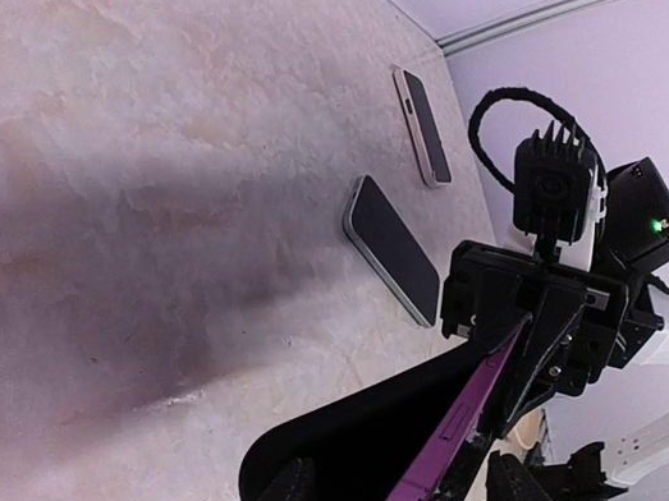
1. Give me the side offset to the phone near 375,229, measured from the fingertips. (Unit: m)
Left: 0.016 metres
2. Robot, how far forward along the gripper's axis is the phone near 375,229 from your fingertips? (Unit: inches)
11.1 inches
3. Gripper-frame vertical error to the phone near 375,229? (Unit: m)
Down: 0.060 metres
